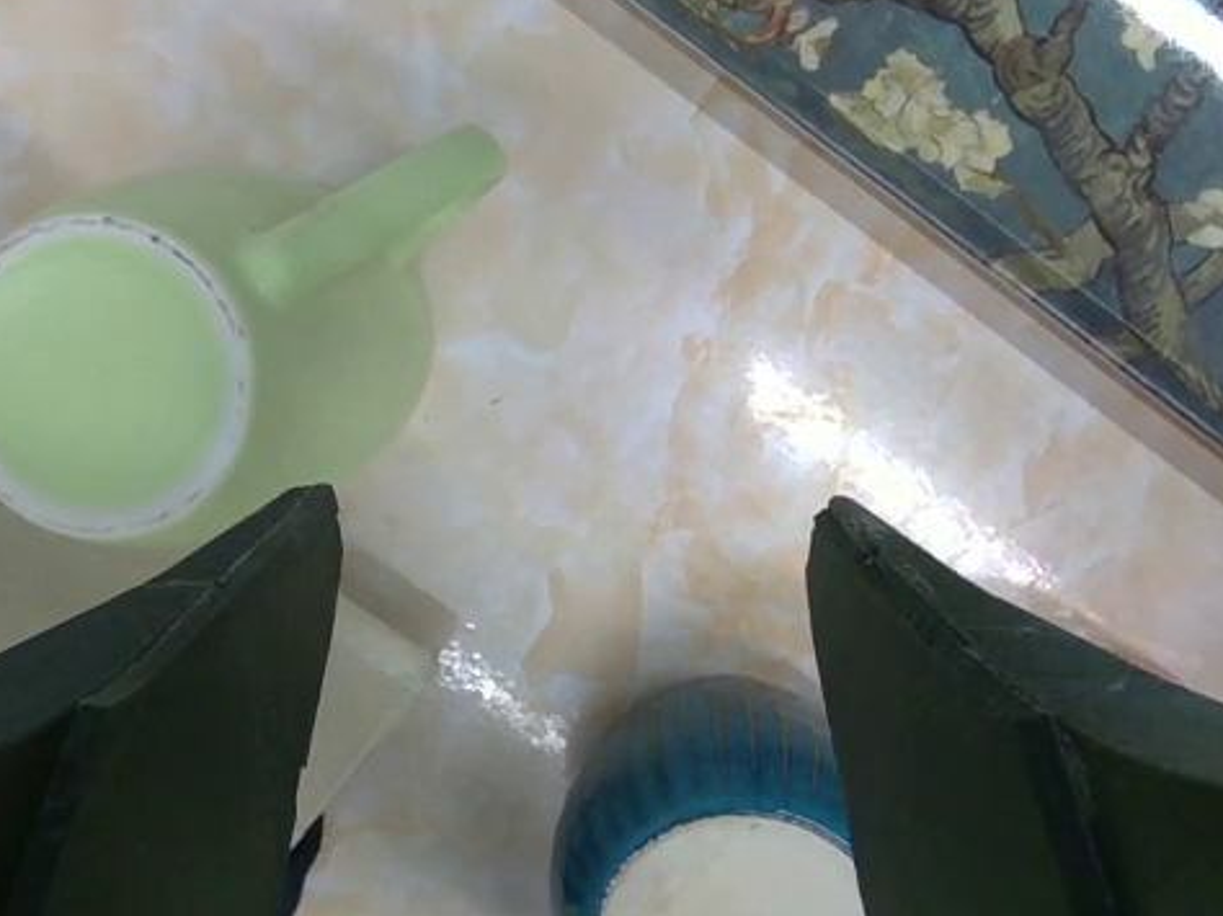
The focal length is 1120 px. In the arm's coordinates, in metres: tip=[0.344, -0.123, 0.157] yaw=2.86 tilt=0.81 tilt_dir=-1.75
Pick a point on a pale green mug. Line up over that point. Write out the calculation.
Pale green mug: at (184, 367)
Going straight down, the gripper lands at: (620, 422)
Offset right in the picture ≈ -0.069 m
Offset up in the picture ≈ 0.019 m
Picture right, in the arm's axes = (cos(yaw), sin(yaw)) = (cos(2.86), sin(2.86)) = (-0.961, 0.278)
Picture up, in the arm's axes = (-sin(yaw), cos(yaw)) = (-0.278, -0.961)
Move = offset right × picture right + offset up × picture up = -0.069 × (-0.961, 0.278) + 0.019 × (-0.278, -0.961) = (0.061, -0.037) m
Goal = tip + move = (0.344, -0.123) + (0.061, -0.037) = (0.405, -0.160) m
Length of the move = √(0.061² + (-0.037)²) = 0.071 m
Lined up before moving (within 0.02 m)? 0.071 ≥ 0.02, so no
